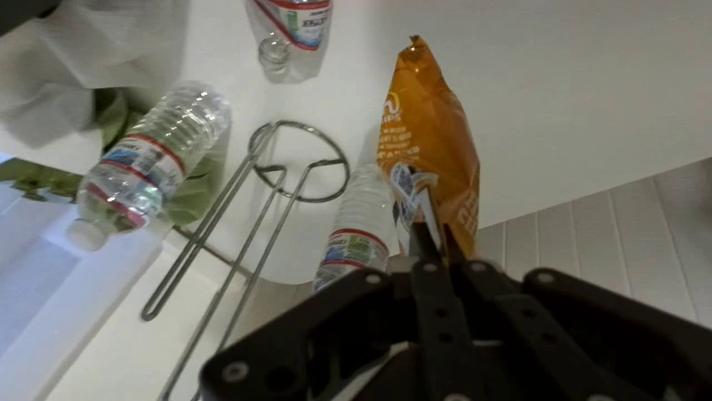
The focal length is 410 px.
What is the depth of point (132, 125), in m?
0.48
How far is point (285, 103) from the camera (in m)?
0.43
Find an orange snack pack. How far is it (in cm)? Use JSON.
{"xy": [426, 159], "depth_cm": 16.4}
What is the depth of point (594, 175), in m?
0.40
